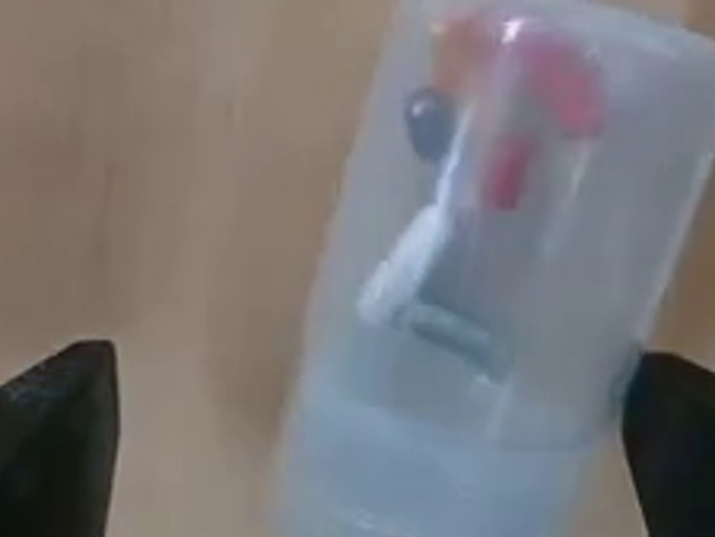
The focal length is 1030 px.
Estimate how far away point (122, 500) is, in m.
0.13
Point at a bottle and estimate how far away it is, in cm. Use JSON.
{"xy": [551, 106], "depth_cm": 9.8}
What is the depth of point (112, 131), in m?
0.12
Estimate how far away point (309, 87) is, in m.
0.12
